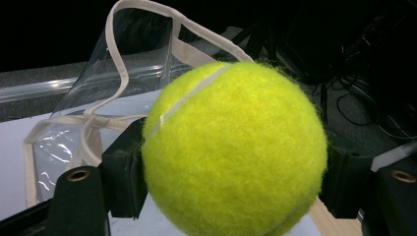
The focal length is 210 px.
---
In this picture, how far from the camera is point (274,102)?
about 6.4 centimeters

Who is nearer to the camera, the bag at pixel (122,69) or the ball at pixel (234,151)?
the ball

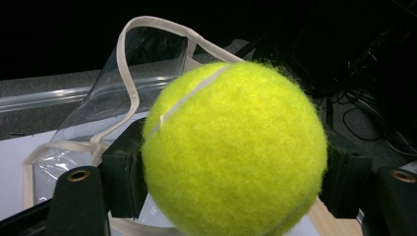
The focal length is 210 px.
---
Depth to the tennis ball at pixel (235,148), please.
about 6.1 centimeters

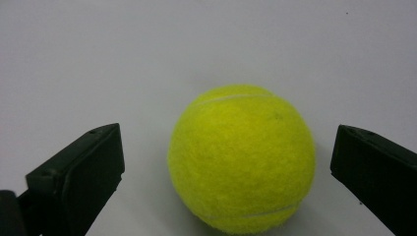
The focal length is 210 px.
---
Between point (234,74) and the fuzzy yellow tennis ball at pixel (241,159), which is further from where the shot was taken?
point (234,74)

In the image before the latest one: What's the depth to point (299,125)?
about 6.5 centimeters

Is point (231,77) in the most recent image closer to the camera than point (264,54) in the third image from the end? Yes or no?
yes

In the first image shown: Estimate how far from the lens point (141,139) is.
about 7.8 centimeters

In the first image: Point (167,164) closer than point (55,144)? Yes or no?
yes

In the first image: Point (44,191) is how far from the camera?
about 29.6 centimeters

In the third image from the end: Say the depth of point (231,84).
about 6.6 centimeters

